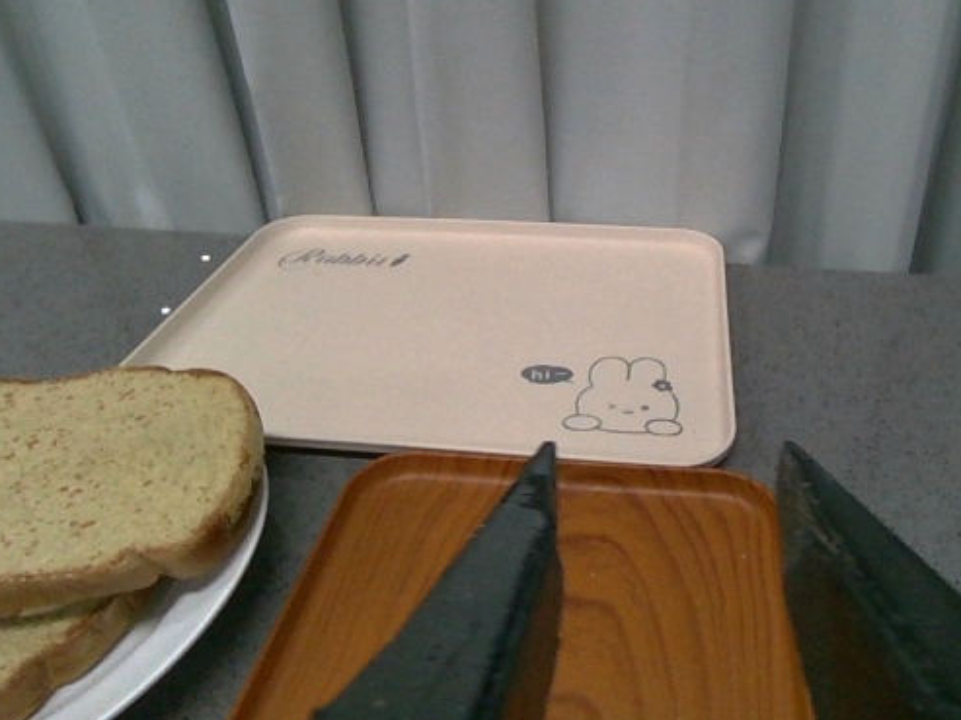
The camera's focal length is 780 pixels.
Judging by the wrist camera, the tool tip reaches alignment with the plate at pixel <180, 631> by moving down.
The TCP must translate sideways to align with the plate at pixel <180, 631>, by 17.0 centimetres left.
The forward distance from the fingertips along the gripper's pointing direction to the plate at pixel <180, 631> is 12.0 centimetres.
